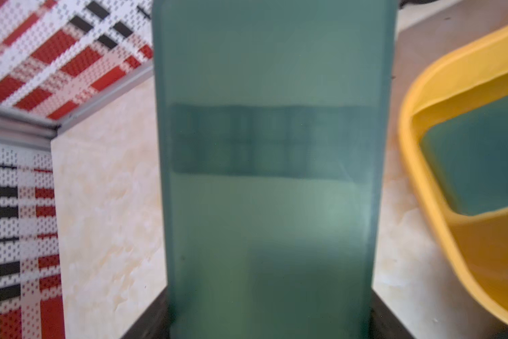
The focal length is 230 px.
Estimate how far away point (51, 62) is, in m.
0.320
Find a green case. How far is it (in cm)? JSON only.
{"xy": [274, 53], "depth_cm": 6.5}
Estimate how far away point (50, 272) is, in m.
0.372
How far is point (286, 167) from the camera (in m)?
0.070
